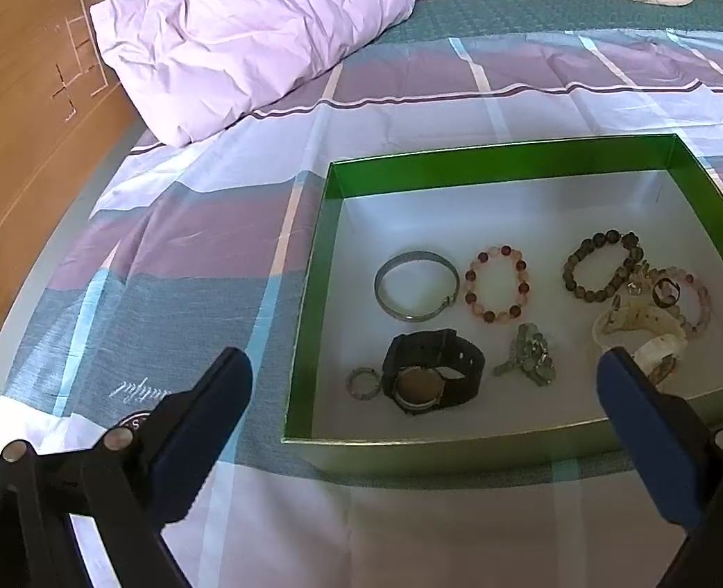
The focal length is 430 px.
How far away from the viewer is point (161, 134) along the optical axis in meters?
0.510

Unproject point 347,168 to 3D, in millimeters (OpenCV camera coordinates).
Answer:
(-12, -93, 310)

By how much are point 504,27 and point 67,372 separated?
0.797m

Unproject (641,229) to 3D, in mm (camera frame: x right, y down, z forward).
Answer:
(229, -47, 293)

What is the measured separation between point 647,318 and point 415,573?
21.1 cm

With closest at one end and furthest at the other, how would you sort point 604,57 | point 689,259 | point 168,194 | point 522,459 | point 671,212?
point 522,459, point 689,259, point 671,212, point 168,194, point 604,57

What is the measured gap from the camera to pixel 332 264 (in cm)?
29.5

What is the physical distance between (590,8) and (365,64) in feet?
1.643

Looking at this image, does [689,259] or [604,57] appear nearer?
[689,259]

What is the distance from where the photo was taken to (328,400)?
0.262 meters

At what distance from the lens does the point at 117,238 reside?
43.3 centimetres

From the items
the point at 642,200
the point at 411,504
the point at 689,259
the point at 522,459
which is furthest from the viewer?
the point at 642,200

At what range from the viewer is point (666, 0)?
1.917 ft

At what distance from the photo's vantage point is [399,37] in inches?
25.17

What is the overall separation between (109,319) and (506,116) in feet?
1.540

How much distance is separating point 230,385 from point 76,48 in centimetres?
63.2

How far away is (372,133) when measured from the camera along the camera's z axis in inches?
17.92

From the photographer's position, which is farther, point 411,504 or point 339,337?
point 339,337

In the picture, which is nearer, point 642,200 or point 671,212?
point 671,212

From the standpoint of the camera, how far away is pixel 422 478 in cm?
23.2

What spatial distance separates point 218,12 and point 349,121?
274mm

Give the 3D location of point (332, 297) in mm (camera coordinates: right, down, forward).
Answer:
(-20, 2, 290)

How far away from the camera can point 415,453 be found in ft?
0.621
